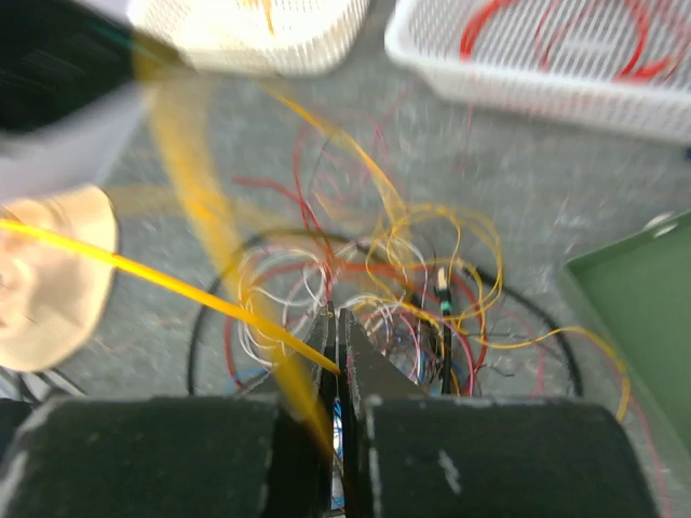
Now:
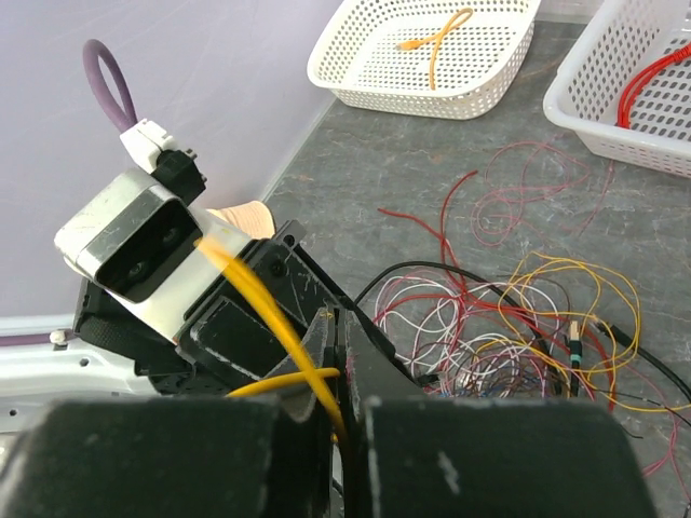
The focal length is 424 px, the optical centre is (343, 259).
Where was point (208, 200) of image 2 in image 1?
[30, 188]
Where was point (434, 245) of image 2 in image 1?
[295, 211]
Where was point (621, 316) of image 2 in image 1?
[483, 258]
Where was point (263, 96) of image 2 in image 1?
hidden
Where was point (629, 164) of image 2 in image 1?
[476, 106]
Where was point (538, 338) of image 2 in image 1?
[408, 292]
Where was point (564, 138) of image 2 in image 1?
[414, 84]
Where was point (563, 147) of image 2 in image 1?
[414, 93]
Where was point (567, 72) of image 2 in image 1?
[406, 8]
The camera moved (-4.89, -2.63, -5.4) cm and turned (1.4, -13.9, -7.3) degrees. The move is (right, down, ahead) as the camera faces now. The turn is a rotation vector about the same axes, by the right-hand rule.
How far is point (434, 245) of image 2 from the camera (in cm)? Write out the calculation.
Same point in image 1: (295, 211)
Lens distortion: small
With the camera's turn undone = (295, 211) rotated by (-1.4, 13.9, 7.3) degrees = (404, 222)
Disparity in x = 404 - 434 = -30 px
Pixels from centre = 404 - 343 = 61 px
Depth = (focal length * move right - pixels from centre * move ahead) / disparity = (424 * (-4.89) - 61 * (-5.4)) / (-30) = (-2073.36 - (-329.4)) / (-30) = -1743.96 / (-30) = 58.1 cm
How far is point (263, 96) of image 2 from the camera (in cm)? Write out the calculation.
Same point in image 1: hidden, so can't triangulate
Depth ≈ 76.9 cm
